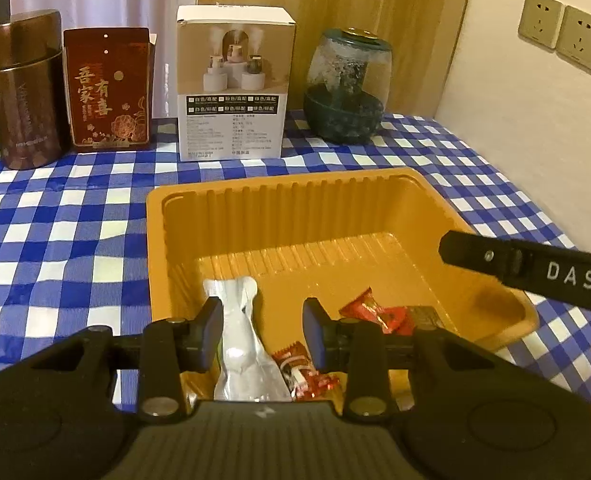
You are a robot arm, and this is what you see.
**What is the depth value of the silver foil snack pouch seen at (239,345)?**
23.5 centimeters

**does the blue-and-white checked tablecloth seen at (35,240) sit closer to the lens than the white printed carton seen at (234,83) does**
Yes

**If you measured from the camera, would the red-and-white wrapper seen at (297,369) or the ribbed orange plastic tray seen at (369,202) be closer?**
The red-and-white wrapper

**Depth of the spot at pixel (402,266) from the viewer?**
35.4 centimeters

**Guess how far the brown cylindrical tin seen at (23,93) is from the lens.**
30.2 centimeters

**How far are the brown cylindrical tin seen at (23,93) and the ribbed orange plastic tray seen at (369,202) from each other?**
42.3 centimeters

